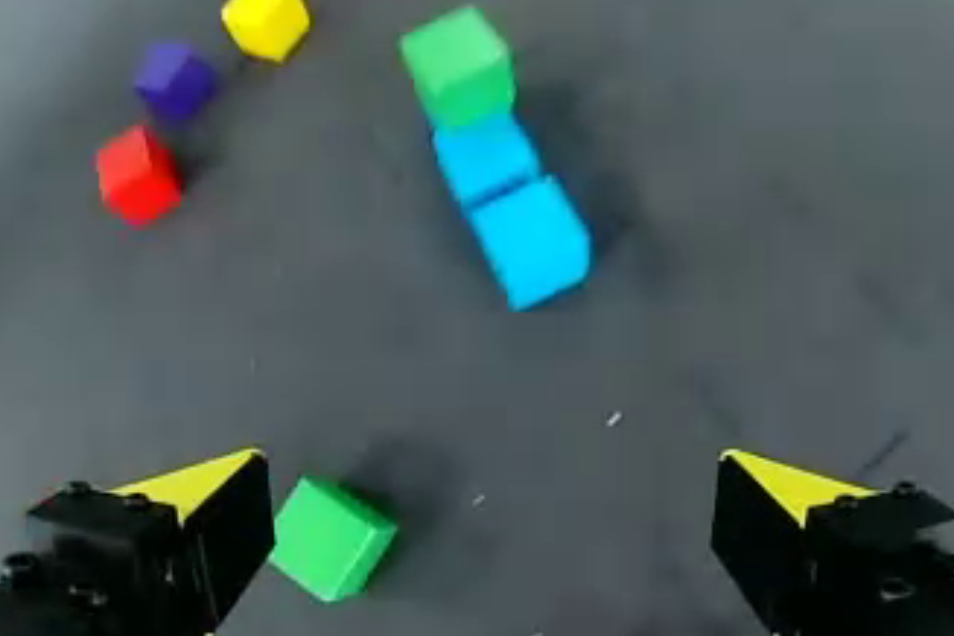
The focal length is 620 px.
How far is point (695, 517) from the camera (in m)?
0.189
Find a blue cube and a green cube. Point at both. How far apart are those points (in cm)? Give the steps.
Blue cube: at (532, 234), depth ≈ 20.8 cm
Green cube: at (459, 68), depth ≈ 20.7 cm
Difference in the image plane ≈ 6.3 cm
Depth difference = 20.8 - 20.7 = 0.1 cm
Straight-line distance = √(difference in the image plane² + depth difference²) = √(6.3² + 0.1²) = 6.3 cm
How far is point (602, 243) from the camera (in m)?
0.237
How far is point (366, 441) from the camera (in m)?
0.211
